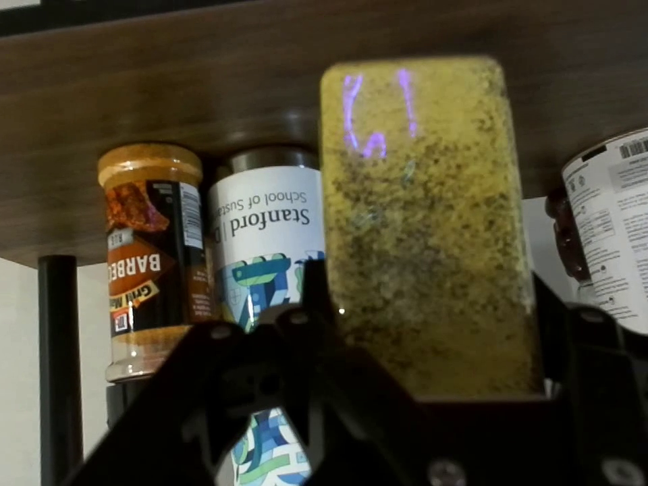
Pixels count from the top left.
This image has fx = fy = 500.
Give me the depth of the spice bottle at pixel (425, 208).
The spice bottle at pixel (425, 208) sits 13.4cm from the camera.
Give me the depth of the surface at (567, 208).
The surface at (567, 208) sits 43.0cm from the camera.
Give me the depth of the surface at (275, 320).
The surface at (275, 320) sits 12.4cm from the camera.
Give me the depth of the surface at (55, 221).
The surface at (55, 221) sits 34.2cm from the camera.
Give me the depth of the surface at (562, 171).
The surface at (562, 171) sits 39.3cm from the camera.
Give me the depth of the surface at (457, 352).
The surface at (457, 352) sits 12.8cm from the camera.
